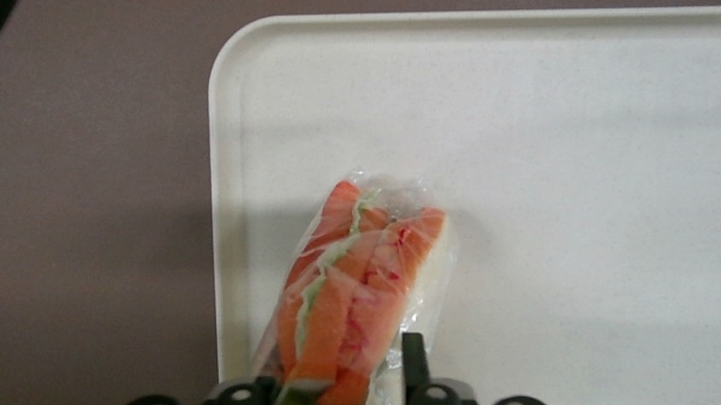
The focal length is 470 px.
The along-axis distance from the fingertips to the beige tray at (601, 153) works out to 6 centimeters.
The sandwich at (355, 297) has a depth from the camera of 15 centimeters.
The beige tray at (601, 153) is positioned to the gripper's right.
